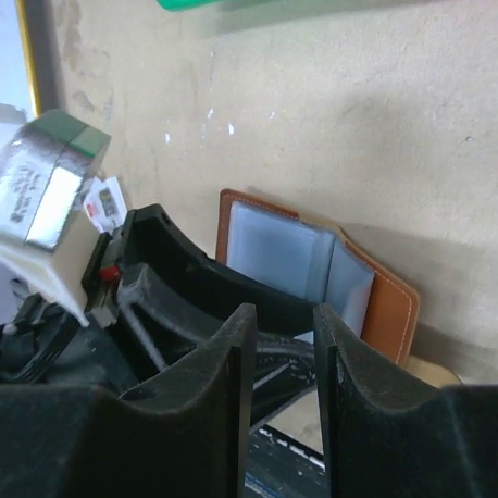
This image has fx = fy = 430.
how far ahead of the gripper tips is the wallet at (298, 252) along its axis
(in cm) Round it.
Estimated 9 cm.
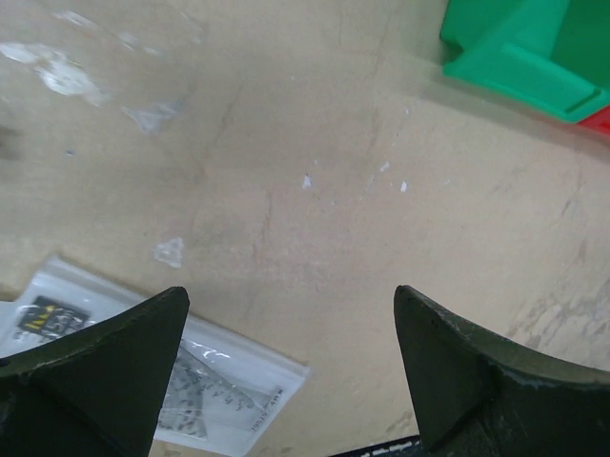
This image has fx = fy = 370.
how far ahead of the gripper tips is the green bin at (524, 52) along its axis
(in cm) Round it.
Estimated 12 cm.
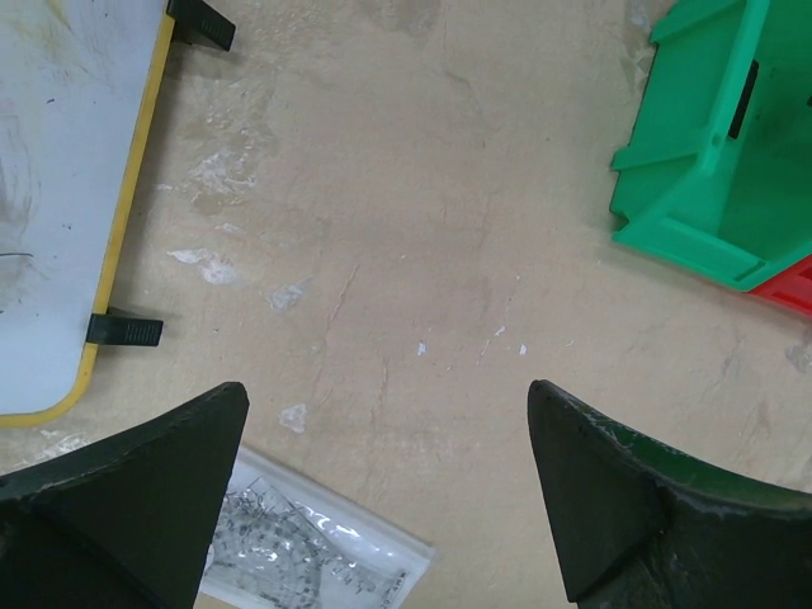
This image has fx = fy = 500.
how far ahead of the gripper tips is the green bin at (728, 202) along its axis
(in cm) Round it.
Estimated 22 cm.
